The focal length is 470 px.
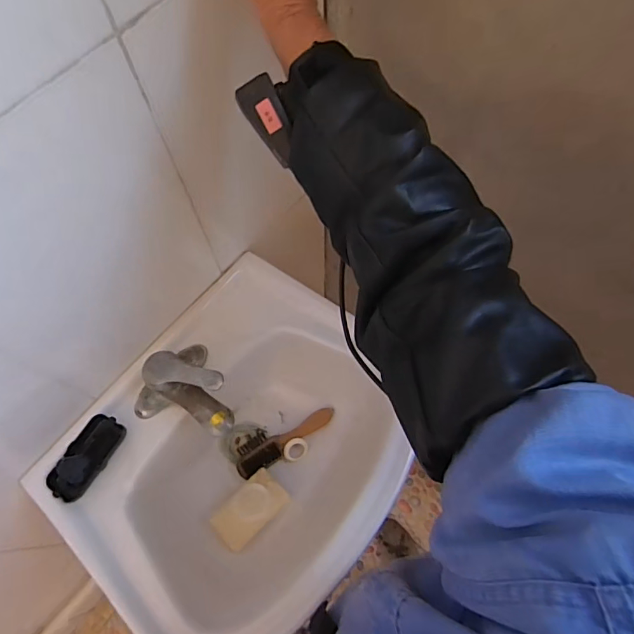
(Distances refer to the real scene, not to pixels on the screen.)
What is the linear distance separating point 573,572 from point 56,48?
426 millimetres

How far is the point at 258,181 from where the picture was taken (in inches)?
25.47

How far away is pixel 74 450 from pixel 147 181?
14.75 inches

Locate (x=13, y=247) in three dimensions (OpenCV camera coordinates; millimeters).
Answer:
(-277, -63, 425)

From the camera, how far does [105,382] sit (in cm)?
64.0

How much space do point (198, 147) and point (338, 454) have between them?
1.548ft

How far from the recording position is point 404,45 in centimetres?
51.3

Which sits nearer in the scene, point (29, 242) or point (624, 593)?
point (624, 593)

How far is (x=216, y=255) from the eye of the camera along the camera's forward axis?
0.684 metres

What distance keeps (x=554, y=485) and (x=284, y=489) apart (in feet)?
1.859

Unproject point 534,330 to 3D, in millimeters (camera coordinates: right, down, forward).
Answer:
(122, 7, 261)

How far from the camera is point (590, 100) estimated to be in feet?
1.409

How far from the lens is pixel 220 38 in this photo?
0.445 meters

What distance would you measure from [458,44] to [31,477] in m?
0.720

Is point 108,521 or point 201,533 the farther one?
point 201,533

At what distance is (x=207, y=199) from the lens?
0.581 metres

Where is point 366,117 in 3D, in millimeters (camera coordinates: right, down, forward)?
(34, -137, 321)

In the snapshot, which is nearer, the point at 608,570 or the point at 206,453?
the point at 608,570

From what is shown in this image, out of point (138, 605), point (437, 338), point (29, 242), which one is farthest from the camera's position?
point (138, 605)

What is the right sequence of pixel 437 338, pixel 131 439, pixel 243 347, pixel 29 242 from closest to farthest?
pixel 437 338 < pixel 29 242 < pixel 131 439 < pixel 243 347

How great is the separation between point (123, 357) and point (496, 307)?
0.526 meters

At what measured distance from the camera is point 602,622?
16.1 cm

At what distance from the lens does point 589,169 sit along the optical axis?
0.472 meters
